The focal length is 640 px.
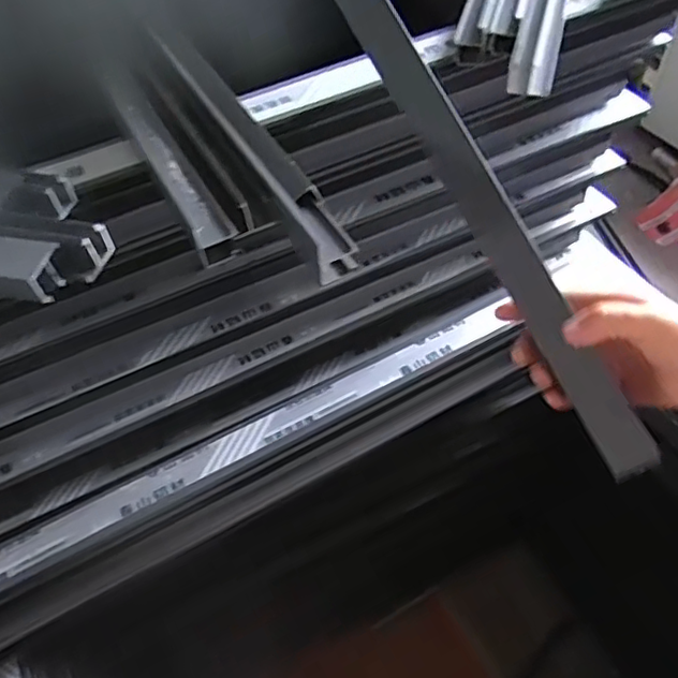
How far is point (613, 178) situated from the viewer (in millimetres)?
2111

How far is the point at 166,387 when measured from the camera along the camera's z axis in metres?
0.759

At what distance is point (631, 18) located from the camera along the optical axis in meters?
0.686

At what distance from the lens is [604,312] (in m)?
0.426

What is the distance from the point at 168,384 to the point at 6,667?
1.190 feet

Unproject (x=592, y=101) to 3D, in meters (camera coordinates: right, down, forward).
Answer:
(0.299, -0.278, 0.764)

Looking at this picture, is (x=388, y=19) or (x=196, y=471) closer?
(x=388, y=19)

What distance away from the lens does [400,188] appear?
1.657 ft

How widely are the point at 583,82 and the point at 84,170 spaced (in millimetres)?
550

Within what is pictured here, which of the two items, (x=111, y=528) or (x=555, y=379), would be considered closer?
(x=555, y=379)

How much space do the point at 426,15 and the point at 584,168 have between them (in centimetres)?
37.7

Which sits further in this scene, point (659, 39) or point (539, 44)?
point (659, 39)

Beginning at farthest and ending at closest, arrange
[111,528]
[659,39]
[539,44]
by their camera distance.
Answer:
1. [659,39]
2. [111,528]
3. [539,44]

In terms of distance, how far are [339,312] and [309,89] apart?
32.7 cm

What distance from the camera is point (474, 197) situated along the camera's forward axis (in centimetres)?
46.0

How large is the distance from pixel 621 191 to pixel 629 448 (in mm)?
1908

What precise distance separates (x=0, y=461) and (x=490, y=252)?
57.5 centimetres

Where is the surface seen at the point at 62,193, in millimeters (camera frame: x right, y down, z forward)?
(-197, -103, 458)

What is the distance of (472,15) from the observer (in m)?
0.560

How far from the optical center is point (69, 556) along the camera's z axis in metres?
0.631

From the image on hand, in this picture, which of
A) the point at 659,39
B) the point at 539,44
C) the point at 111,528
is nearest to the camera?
the point at 539,44

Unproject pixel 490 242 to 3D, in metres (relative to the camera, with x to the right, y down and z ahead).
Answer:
(0.108, -0.068, 0.458)

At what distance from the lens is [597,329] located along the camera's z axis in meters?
0.431
